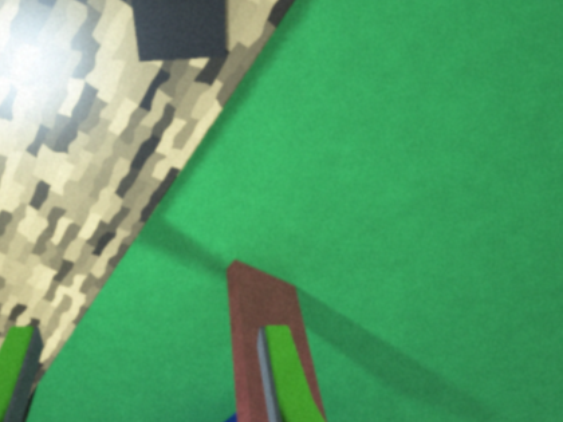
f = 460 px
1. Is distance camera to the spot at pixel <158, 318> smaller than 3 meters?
Yes
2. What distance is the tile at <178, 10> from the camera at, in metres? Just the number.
0.35
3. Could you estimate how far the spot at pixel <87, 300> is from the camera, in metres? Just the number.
0.54
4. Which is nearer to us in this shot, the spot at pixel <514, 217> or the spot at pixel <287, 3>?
spot at pixel <287, 3>
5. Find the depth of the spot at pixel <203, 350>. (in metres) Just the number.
1.69
